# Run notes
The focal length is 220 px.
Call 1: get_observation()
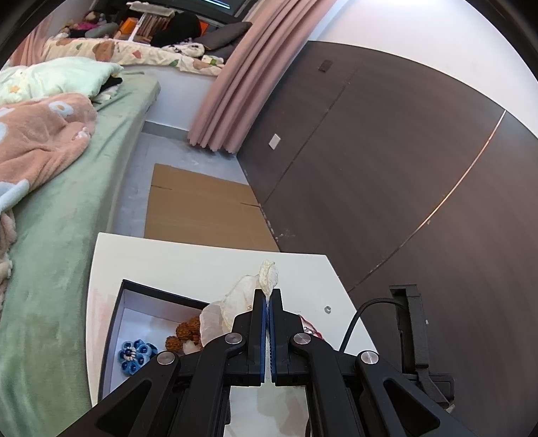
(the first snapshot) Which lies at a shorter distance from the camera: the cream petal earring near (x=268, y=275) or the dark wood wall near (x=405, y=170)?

cream petal earring

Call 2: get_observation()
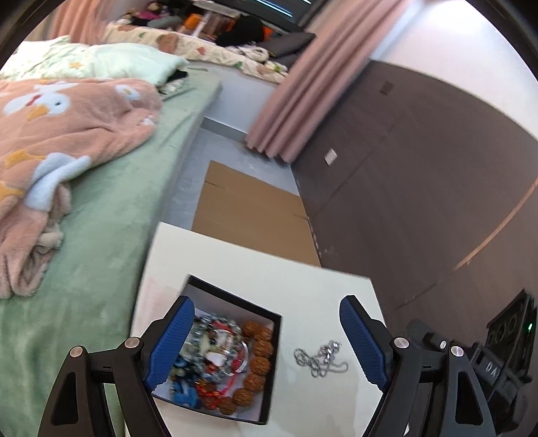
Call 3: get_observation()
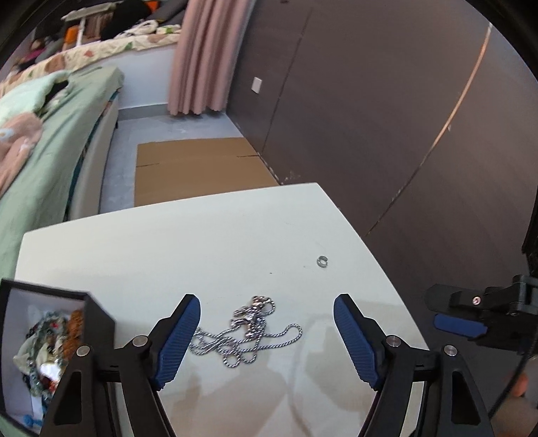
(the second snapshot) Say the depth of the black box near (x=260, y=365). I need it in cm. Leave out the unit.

15.9

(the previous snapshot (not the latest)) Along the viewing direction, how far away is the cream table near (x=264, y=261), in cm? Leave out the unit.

32.7

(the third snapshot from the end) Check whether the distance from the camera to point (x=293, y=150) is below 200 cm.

yes

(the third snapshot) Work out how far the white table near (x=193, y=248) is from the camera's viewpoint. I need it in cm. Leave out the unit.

20.6

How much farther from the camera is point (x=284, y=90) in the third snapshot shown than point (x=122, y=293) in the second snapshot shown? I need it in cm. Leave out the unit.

71.6

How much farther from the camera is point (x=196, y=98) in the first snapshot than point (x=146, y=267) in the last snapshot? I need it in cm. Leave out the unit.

118.3

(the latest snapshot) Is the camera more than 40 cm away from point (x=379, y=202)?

yes

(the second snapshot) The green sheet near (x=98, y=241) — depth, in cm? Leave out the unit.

20.5

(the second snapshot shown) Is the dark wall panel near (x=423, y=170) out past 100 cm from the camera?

no

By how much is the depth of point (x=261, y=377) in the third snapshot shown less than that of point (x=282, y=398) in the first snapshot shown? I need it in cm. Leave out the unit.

5.4

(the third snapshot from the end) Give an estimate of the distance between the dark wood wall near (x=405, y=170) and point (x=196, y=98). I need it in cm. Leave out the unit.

141.4

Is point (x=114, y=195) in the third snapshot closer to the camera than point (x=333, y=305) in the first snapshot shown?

no

